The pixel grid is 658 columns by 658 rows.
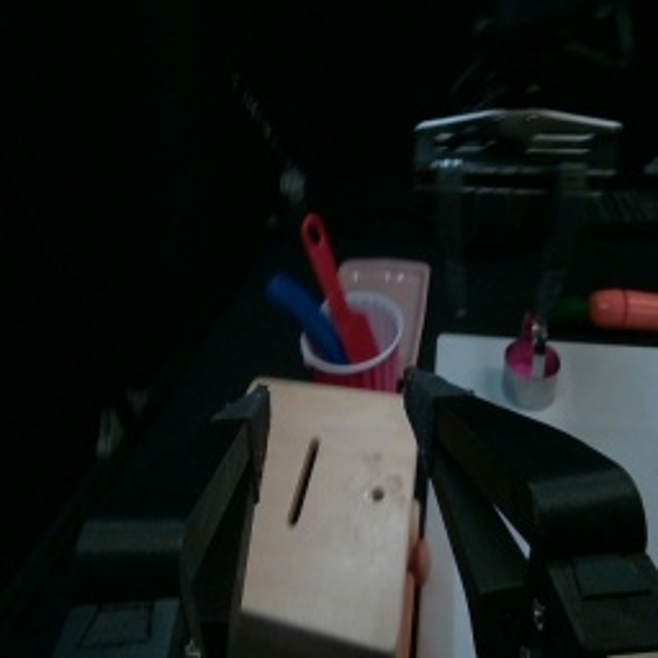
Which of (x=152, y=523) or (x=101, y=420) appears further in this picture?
(x=101, y=420)

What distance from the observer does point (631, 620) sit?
0.07 meters

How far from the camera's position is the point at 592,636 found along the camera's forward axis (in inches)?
2.50

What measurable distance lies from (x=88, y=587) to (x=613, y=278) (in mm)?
676

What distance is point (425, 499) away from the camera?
14.84 inches

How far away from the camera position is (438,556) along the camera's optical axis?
0.34m

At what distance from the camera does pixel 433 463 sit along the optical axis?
0.410ft

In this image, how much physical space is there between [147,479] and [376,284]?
566mm

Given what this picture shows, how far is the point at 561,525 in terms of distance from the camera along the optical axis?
0.07 meters

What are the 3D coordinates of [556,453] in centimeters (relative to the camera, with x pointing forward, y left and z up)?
(8.2, -4.6, -1.8)

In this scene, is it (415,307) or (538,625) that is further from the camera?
(415,307)

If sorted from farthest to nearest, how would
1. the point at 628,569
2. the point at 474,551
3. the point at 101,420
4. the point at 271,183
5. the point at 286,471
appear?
the point at 271,183 > the point at 101,420 > the point at 286,471 > the point at 474,551 > the point at 628,569

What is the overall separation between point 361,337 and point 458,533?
0.993 feet

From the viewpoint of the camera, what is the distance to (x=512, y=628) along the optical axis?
0.09m

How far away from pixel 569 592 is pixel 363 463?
0.667 feet

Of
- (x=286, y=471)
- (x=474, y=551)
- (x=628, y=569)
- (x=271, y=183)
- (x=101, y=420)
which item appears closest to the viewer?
(x=628, y=569)

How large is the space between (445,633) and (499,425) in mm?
260

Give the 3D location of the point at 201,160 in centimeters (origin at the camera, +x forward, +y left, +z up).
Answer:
(61.5, 20.0, 20.1)

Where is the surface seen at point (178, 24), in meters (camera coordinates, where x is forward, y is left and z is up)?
(0.553, 0.213, 0.324)

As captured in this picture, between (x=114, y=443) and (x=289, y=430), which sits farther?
(x=114, y=443)

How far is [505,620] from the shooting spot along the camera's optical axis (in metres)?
0.10

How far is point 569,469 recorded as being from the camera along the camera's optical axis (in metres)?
0.08

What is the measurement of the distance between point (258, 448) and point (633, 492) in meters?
0.10
